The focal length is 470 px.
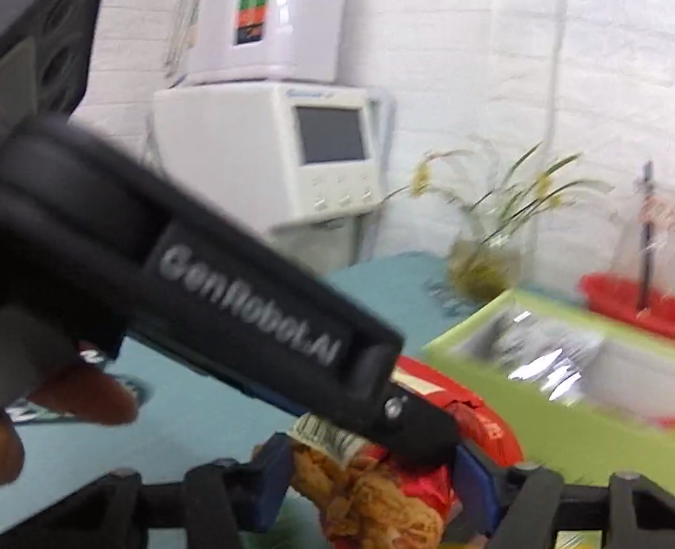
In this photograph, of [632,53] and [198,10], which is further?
[198,10]

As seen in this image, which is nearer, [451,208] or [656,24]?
[656,24]

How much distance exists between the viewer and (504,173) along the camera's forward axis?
70.3cm

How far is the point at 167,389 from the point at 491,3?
0.73 m

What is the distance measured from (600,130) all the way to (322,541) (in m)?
0.65

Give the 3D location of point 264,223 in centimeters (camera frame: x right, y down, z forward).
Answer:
(-11.7, -8.3, 73.6)

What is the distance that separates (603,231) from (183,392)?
605 millimetres

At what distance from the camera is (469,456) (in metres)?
0.11

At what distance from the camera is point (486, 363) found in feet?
1.06

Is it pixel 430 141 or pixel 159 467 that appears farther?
pixel 430 141

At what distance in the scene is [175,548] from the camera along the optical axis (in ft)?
0.72

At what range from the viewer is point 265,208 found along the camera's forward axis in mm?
727

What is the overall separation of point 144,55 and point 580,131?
0.91 meters

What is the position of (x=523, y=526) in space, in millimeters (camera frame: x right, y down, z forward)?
(30, 41, 63)

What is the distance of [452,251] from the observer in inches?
25.39

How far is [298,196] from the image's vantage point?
69.2 cm

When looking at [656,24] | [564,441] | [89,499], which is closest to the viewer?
[89,499]

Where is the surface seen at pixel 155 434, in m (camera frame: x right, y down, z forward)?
(-0.139, 0.116, 0.315)

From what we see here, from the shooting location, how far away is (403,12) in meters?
0.76

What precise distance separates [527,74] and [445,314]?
0.41 m

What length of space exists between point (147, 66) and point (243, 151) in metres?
0.45

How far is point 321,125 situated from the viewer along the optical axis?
0.73 m

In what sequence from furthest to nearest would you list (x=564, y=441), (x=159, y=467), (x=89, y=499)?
(x=159, y=467), (x=564, y=441), (x=89, y=499)
